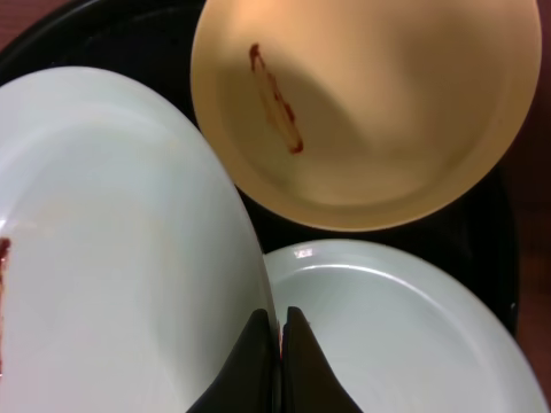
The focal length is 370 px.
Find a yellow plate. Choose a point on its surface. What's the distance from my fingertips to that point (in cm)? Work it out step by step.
Where the fingertips would meet: at (271, 341), depth ≈ 9.5 cm
Yellow plate: at (363, 96), depth ≈ 22.6 cm
Forward = object depth - fingertip depth = 22.6 - 9.5 = 13.1 cm
Right of the fingertips ≈ 5.6 cm
Down from the fingertips ≈ -10.0 cm
Straight-line distance = √(forward² + right² + down²) = √(13.1² + 5.6² + (-10.0)²) = 17.4 cm
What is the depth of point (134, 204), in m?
0.137
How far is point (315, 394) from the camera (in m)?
0.058
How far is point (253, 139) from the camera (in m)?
0.233
